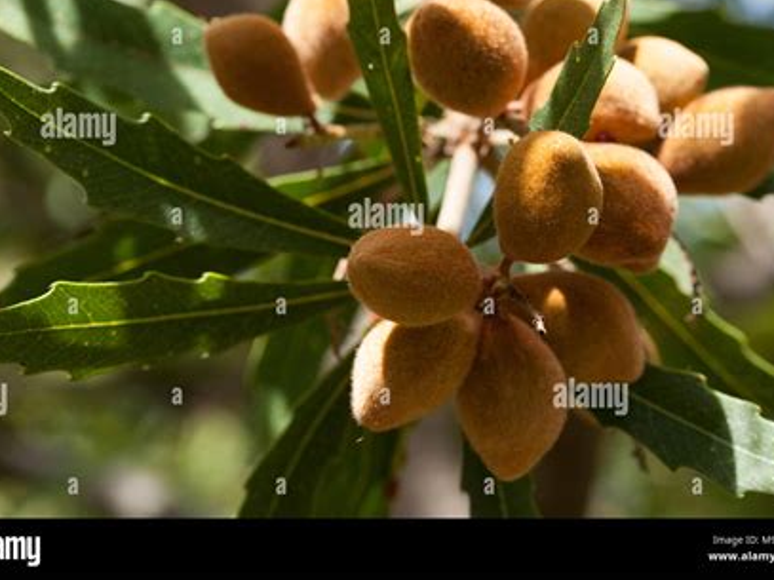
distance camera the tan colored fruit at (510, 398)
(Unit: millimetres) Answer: It's 436mm away.
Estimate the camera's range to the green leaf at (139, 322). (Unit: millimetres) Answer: The camera is 468mm from the green leaf at (139, 322).
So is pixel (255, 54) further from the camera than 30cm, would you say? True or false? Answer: true
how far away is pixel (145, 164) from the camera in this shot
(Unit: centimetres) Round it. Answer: It's roughly 47cm from the lens.
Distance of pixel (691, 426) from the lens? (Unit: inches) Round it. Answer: Approximately 18in.
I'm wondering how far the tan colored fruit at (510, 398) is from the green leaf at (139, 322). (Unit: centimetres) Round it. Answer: Just about 9cm.
